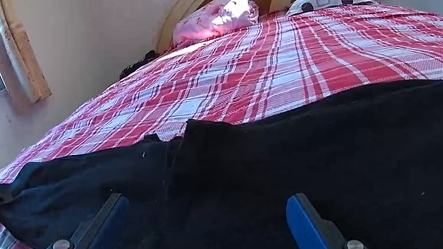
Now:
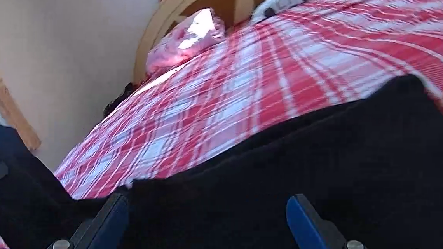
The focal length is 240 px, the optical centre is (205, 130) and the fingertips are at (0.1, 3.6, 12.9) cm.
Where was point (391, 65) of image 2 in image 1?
out of view
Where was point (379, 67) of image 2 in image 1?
out of view
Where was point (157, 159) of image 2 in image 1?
[193, 116]
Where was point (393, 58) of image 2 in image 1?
out of view
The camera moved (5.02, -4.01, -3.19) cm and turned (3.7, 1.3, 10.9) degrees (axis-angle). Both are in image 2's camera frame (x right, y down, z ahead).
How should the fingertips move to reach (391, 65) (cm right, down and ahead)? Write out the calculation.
Match in image 1: out of view, so can't triangulate
Estimated depth ≈ 17.7 cm
Right of the camera ≈ 18.4 cm
Down from the camera ≈ -6.4 cm
From the fingertips = (right, down, depth) − fingertips = (18.4, -6.4, 17.7) − (0.1, 3.6, 12.9) = (18.3, -10.0, 4.8) cm
Would the fingertips close on that exact spot? no
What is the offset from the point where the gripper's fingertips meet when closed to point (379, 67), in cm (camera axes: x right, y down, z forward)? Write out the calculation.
Match in image 1: out of view, so can't triangulate
Estimated depth ≈ 18.9 cm
Right of the camera ≈ 17.5 cm
Down from the camera ≈ -6.4 cm
From the fingertips = (right, down, depth) − fingertips = (17.5, -6.4, 18.9) − (0.1, 3.6, 12.9) = (17.4, -10.0, 6.0) cm
Would the fingertips close on that exact spot? no
